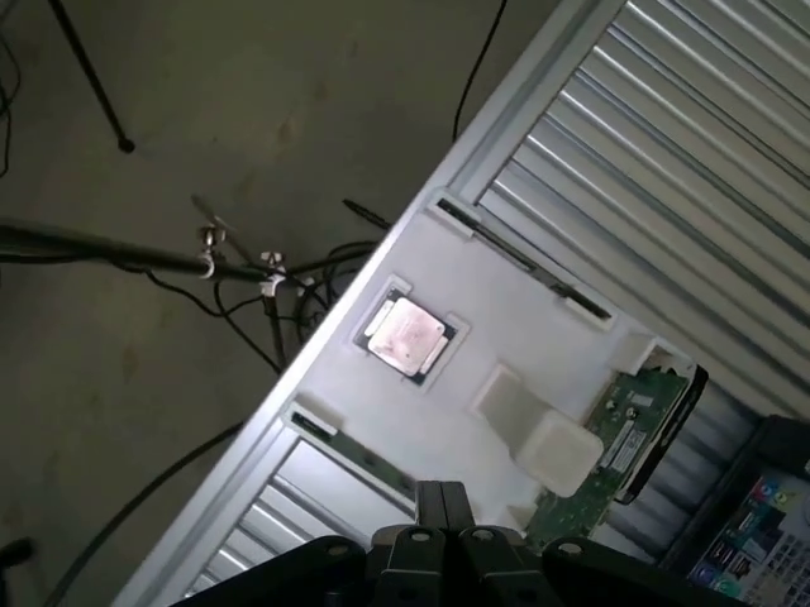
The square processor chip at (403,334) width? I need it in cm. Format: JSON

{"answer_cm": 5}

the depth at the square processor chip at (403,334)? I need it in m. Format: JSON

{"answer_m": 0.33}

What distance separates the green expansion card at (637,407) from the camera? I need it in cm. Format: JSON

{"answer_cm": 30}

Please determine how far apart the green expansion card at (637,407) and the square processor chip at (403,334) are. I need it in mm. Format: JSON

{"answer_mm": 151}

